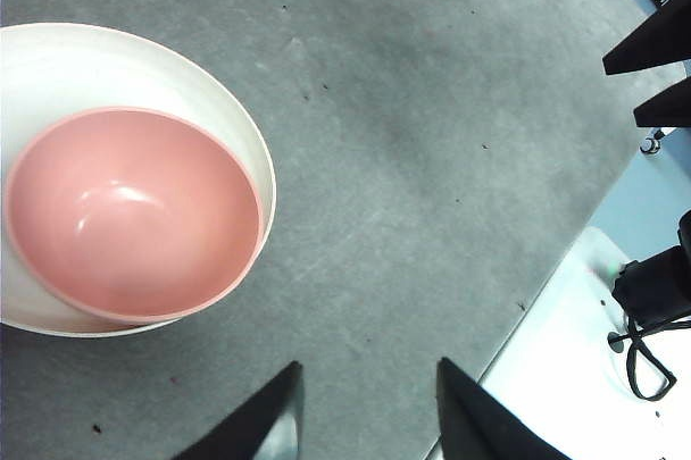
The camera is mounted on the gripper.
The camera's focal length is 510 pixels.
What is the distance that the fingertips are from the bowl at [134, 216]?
About 214 millimeters
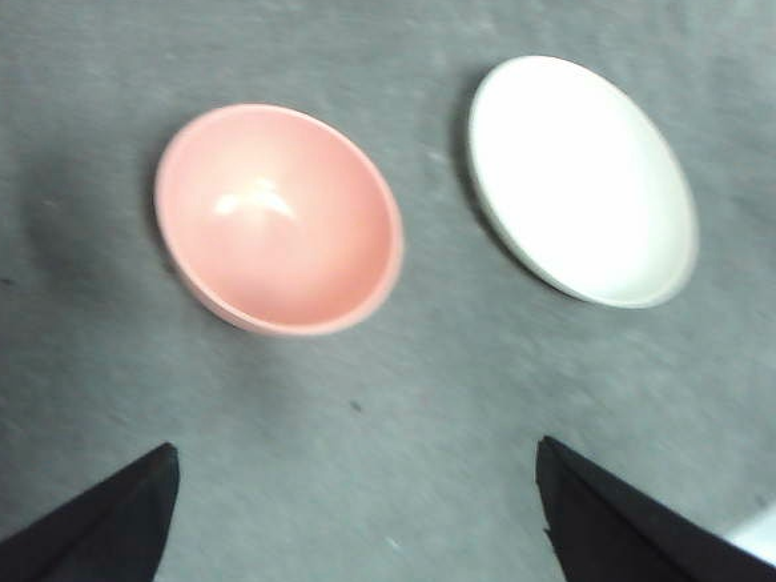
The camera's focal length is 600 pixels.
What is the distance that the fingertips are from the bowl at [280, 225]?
About 240 millimeters
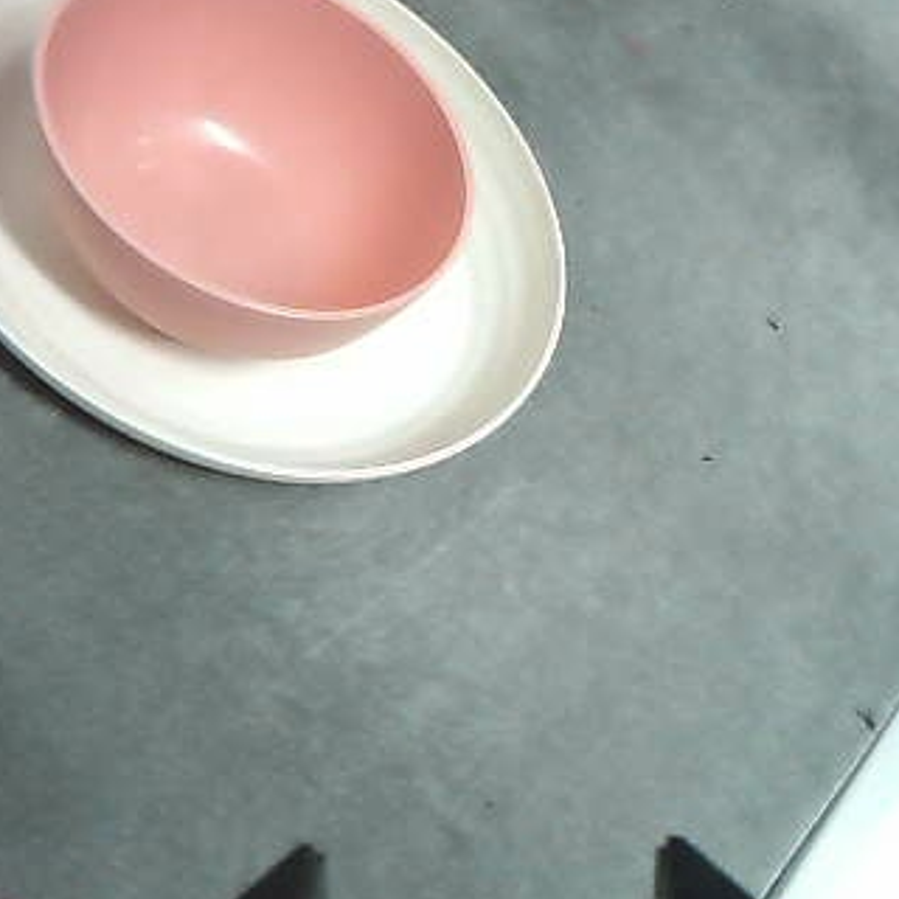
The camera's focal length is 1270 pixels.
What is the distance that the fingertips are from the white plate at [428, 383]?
About 299 millimeters
